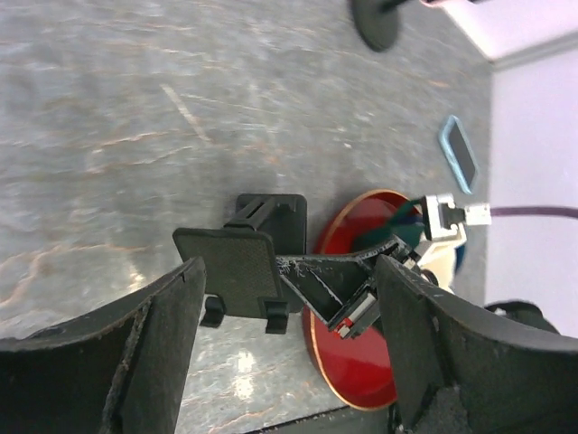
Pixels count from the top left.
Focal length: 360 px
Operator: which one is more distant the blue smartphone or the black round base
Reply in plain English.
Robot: The blue smartphone, I'd say.
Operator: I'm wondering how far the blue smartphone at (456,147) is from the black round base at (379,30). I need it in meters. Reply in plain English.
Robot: I'd say 0.288 m.
